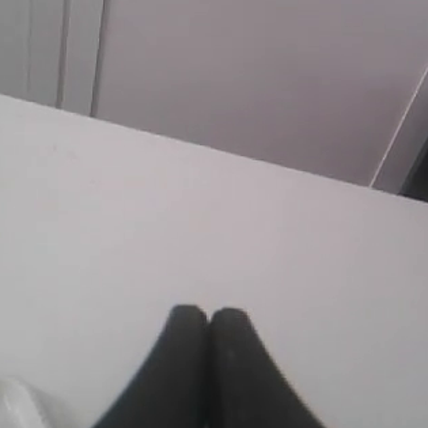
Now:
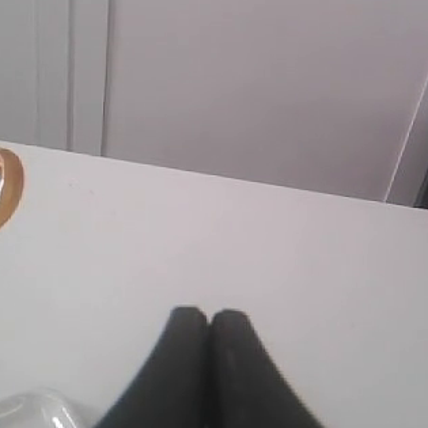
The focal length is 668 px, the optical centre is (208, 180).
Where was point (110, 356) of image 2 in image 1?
[80, 344]
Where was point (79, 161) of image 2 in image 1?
[63, 125]
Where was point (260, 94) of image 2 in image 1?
[257, 60]
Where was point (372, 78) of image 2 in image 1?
[374, 53]
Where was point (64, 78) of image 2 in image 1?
[55, 26]
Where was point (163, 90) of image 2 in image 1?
[157, 48]
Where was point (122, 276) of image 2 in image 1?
[99, 257]
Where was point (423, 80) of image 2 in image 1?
[425, 60]
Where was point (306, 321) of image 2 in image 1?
[283, 317]
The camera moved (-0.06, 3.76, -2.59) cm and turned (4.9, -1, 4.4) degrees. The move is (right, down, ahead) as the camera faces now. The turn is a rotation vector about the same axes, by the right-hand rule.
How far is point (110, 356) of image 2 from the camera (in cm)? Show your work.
Match in image 1: (80, 344)
Lens distortion: small
With the camera's turn undone = (80, 344) rotated by (-4.9, 1, -4.4) degrees = (104, 415)
Disparity in y = 415 - 356 = 59 px
Pixels from centre = 415 - 180 = 235 px
Depth = (focal length · move down - pixels from centre · move ahead) / disparity = (668 · 3.76 - 235 · (-2.59)) / 59 = (2511.68 - (-608.65)) / 59 = 3120.33 / 59 = 52.9 cm
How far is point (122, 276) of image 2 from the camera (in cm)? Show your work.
Match in image 1: (99, 257)
Lens distortion: small
With the camera's turn undone = (99, 257) rotated by (-4.9, 1, -4.4) degrees = (118, 323)
Disparity in y = 323 - 276 = 47 px
Pixels from centre = 323 - 180 = 143 px
Depth = (focal length · move down - pixels from centre · move ahead) / disparity = (668 · 3.76 - 143 · (-2.59)) / 47 = (2511.68 - (-370.37)) / 47 = 2882.05 / 47 = 61.3 cm
